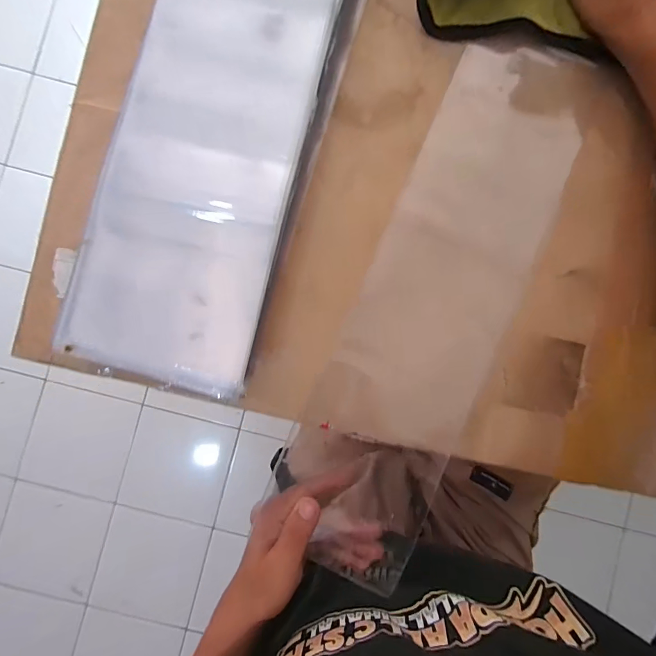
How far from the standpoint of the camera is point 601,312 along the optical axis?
314 millimetres

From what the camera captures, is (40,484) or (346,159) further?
(40,484)

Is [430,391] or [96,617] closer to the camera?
[430,391]

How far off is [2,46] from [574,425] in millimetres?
2053

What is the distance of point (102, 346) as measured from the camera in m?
0.259

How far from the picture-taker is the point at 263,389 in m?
0.304

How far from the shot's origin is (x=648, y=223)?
1.037 feet

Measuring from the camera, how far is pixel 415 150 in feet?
1.033

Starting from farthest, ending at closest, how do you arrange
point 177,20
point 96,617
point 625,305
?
1. point 96,617
2. point 625,305
3. point 177,20

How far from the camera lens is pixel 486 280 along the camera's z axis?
30.9 centimetres

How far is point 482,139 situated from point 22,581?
1.816 meters

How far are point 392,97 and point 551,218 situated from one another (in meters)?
0.160

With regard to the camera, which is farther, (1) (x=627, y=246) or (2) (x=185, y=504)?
(2) (x=185, y=504)

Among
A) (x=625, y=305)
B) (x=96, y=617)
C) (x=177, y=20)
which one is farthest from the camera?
(x=96, y=617)

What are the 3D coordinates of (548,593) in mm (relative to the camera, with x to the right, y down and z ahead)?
(155, 187, 277)

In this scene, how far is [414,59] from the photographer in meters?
0.319

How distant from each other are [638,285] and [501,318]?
0.376 ft

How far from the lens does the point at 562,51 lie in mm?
317

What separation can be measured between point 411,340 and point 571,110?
0.730 feet

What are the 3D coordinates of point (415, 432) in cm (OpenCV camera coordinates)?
(6.9, 8.2, 31.1)

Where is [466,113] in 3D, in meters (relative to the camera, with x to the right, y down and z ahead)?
(0.112, -0.174, 0.319)

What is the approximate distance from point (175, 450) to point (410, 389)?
1.303m

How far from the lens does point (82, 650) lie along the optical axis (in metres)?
1.258
